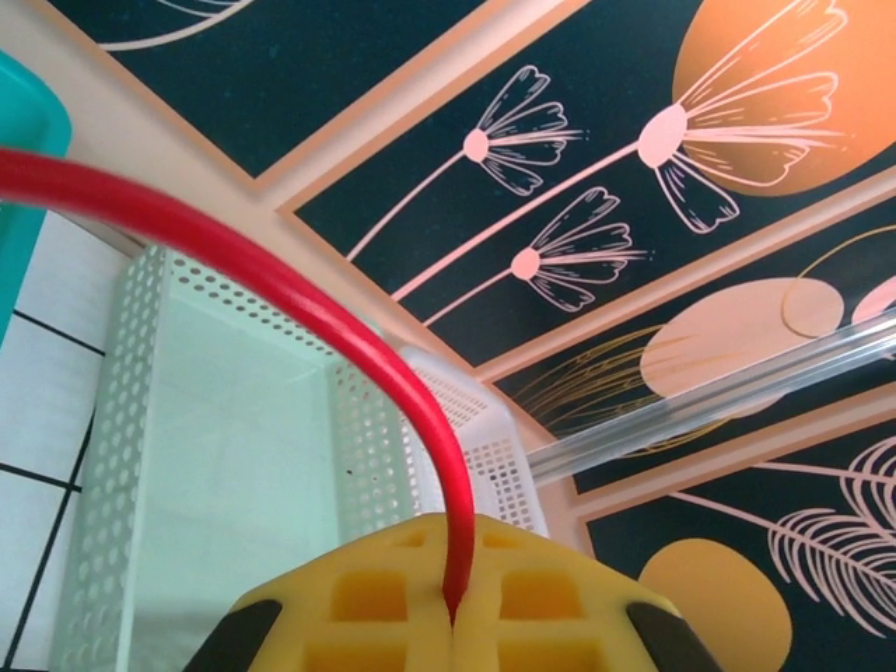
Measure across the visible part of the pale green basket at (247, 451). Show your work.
Actual size ≈ 25.3 cm
Opposite edges: (87, 456), (412, 512)
Size in pixels = √((412 - 87)² + (512 - 456)²) = 330 px
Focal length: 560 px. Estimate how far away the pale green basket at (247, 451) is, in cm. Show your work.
Depth = focal length · actual size / size in pixels = 560 · 25.3 / 330 = 42.9 cm
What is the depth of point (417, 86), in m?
0.414
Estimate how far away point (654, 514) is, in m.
0.769
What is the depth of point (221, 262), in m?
0.046
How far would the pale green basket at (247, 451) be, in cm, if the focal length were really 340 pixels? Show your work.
Depth = focal length · actual size / size in pixels = 340 · 25.3 / 330 = 26.1 cm
